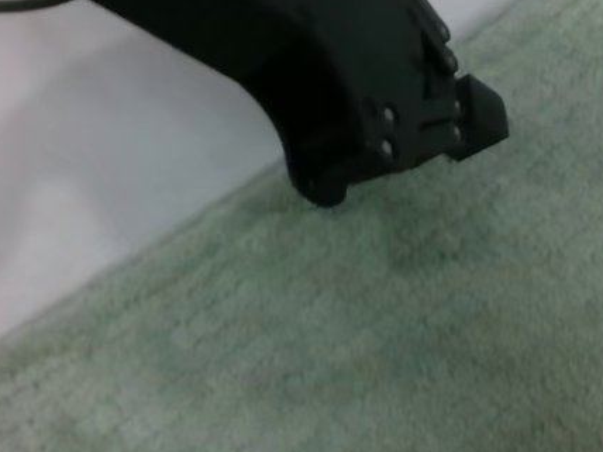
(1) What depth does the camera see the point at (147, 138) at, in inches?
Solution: 12
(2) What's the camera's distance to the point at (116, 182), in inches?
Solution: 12
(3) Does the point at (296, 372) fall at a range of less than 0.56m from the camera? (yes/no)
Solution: yes
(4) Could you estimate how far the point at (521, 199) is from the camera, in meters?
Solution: 0.27
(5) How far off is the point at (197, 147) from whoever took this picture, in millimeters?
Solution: 299
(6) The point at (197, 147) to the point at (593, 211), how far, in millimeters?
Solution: 134
